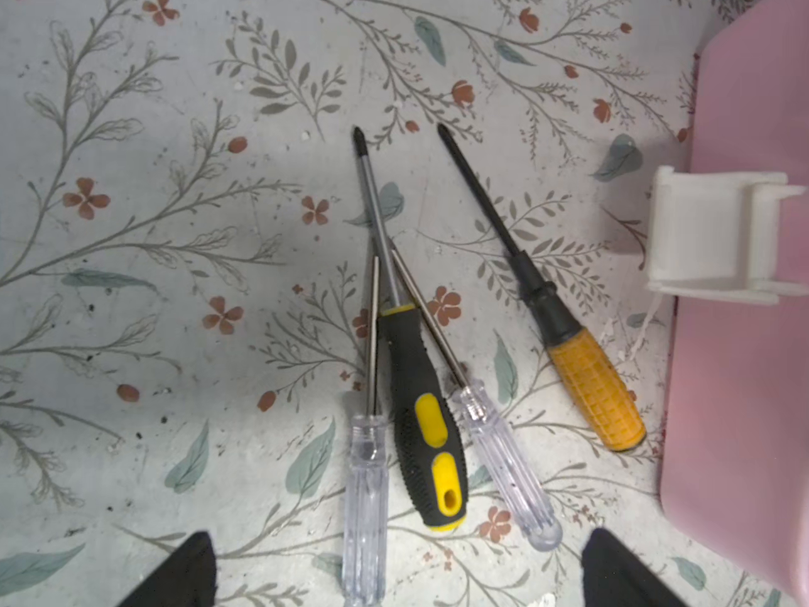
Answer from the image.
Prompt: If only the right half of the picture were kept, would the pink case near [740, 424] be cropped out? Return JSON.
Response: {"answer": "no"}

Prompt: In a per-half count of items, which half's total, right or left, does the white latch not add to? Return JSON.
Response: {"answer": "left"}

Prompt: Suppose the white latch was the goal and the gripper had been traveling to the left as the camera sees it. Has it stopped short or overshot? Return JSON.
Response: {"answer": "overshot"}

